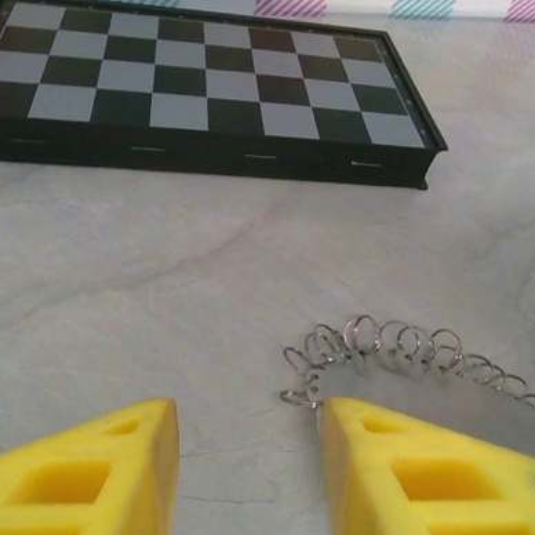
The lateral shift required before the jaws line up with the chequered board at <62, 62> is 0.137 meters to the left.
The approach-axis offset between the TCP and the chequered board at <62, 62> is 0.347 meters.
